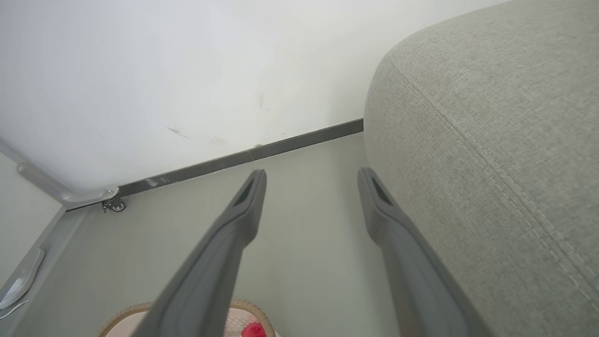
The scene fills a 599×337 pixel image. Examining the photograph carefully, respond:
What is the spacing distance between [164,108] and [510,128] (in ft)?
2.28

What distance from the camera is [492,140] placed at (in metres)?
0.16

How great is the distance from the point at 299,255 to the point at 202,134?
44.4cm

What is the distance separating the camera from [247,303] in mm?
310

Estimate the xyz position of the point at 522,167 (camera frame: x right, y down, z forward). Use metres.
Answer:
(0.139, 0.001, 0.141)

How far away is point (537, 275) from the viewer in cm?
12.0

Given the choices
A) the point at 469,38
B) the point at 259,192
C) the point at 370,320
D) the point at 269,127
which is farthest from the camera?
the point at 269,127

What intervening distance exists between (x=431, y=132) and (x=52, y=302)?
0.97m

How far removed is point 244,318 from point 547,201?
39.2 centimetres

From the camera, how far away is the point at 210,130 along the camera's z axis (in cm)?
67.8

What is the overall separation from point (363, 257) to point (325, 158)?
0.30 metres

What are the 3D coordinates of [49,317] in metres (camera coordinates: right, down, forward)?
(-0.662, 0.401, 0.558)

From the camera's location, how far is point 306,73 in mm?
587

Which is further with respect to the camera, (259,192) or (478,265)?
(478,265)

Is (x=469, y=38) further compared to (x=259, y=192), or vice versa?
(x=469, y=38)

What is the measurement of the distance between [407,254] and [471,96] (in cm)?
17.9

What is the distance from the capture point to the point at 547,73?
16.0 centimetres

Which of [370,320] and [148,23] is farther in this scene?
[148,23]

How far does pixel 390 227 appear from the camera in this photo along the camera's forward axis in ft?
0.26

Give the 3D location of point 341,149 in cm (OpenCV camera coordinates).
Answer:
(12.4, -4.8, 69.3)

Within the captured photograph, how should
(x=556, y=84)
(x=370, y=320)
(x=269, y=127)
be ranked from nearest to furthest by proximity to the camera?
(x=556, y=84), (x=370, y=320), (x=269, y=127)

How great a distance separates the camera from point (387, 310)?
396 millimetres

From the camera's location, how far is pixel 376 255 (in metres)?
0.46
